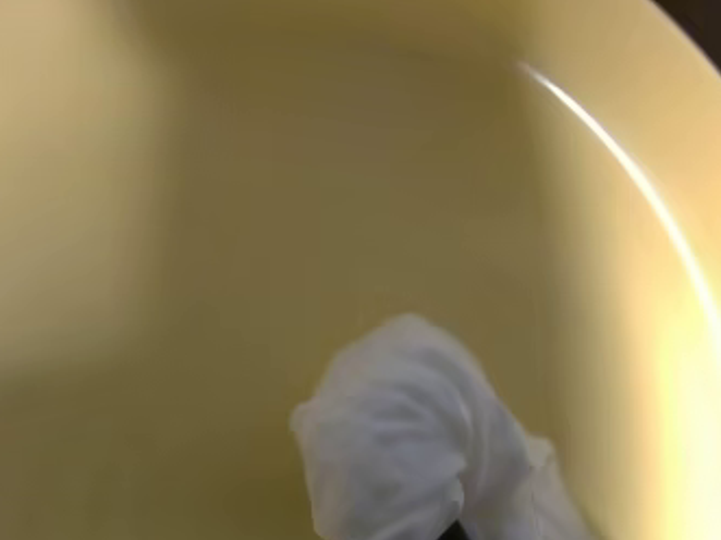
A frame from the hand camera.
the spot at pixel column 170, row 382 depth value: 10 centimetres.
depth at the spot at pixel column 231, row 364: 10 centimetres.
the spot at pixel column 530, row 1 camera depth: 11 centimetres.
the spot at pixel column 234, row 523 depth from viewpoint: 10 centimetres.
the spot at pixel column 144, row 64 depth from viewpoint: 10 centimetres.
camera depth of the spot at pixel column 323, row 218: 11 centimetres.
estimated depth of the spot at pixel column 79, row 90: 10 centimetres.
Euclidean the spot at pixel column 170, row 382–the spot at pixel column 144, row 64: 4 centimetres.
